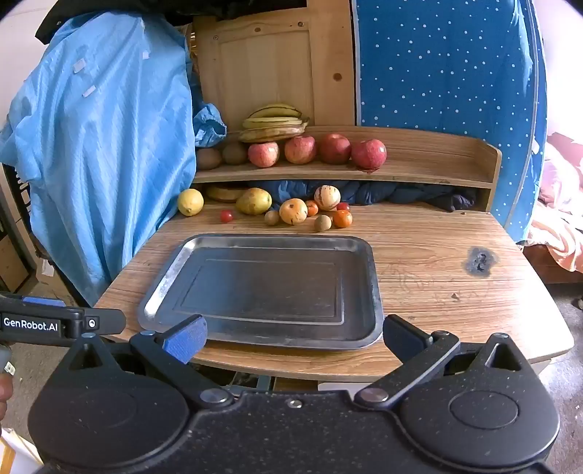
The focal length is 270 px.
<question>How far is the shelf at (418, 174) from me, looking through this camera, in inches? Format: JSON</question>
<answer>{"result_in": 18.6}</answer>
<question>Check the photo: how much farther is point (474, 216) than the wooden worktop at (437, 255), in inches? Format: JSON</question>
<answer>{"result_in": 3.4}</answer>
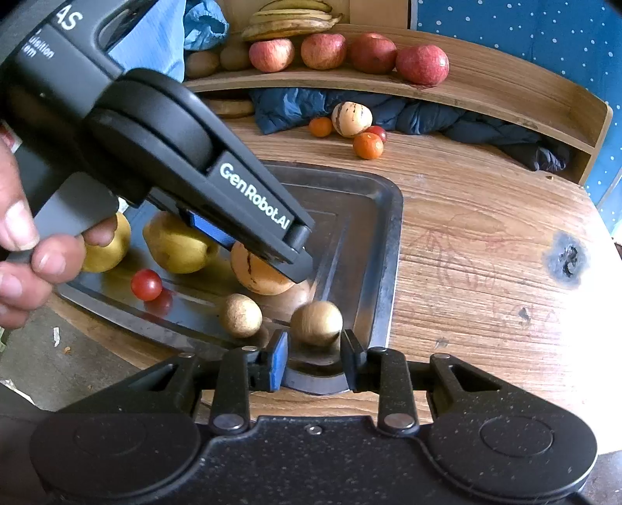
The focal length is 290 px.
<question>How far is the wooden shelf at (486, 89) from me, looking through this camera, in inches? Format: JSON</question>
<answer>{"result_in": 12.2}</answer>
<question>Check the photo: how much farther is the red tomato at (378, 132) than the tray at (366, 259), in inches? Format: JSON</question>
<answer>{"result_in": 3.6}</answer>
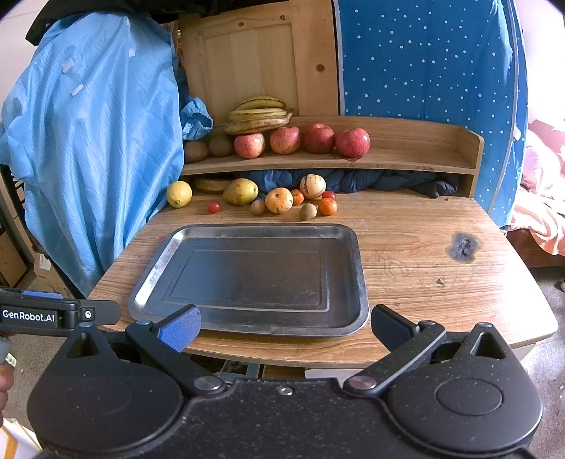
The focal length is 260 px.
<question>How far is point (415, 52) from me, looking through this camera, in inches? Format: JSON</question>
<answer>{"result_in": 15.5}</answer>
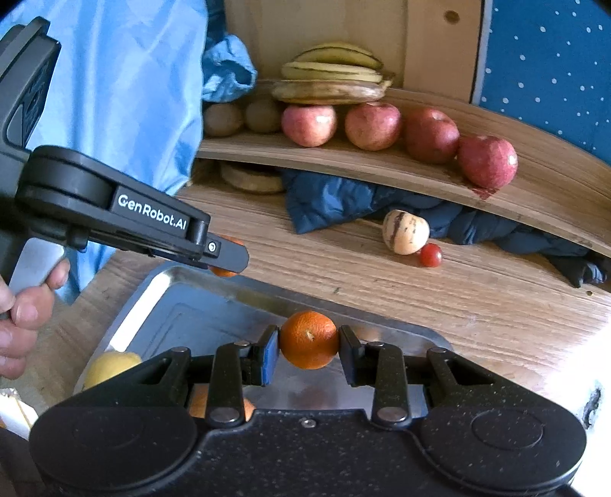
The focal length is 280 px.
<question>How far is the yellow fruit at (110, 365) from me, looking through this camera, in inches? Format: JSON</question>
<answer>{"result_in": 6.3}</answer>
